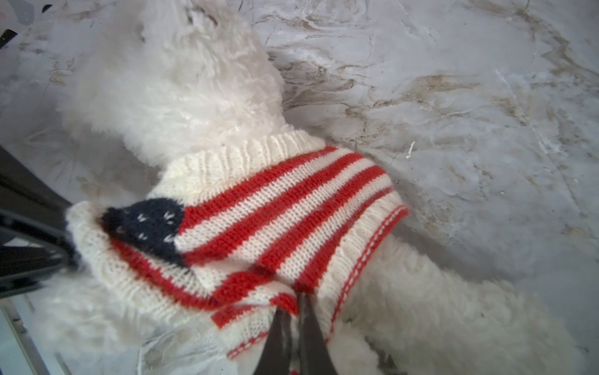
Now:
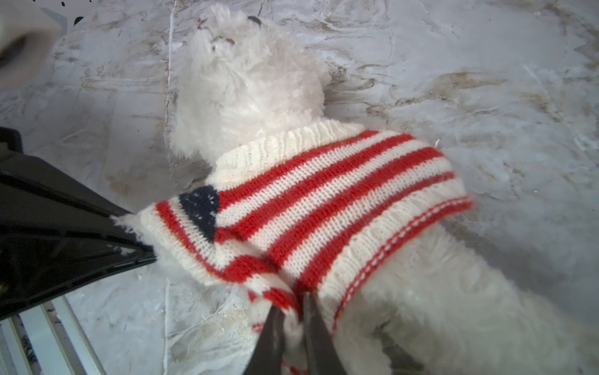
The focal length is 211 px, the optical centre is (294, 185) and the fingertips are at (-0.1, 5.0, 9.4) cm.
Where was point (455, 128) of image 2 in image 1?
[430, 130]
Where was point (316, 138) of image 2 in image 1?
[283, 150]
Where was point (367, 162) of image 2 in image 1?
[340, 173]
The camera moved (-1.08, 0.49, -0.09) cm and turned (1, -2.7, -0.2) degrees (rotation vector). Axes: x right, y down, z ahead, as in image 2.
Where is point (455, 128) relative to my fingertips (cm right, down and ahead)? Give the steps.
Match in image 1: (430, 130)
Lens distortion: small
Without the rotation = (430, 130) rotated by (-1, 2.7, 0.2) degrees = (444, 133)
Shift in x = 444 − 455 = -11 px
Pixels from centre = 444 − 294 = 150 px
Depth = (focal length × move right − pixels from centre × move ahead) / shift = (211 × (-1.08) − 150 × (-0.09)) / (-11) = (-227.88 − (-13.5)) / (-11) = -214.38 / (-11) = 19.5 cm
Right of the camera ≈ 14.9 cm
Down from the camera ≈ -4.9 cm
From the fingertips = (right, down, depth) − fingertips = (14.9, -4.9, 19.5) − (-0.1, 5.0, 9.4) = (15.0, -9.9, 10.1) cm
Would the fingertips close on that exact spot? no
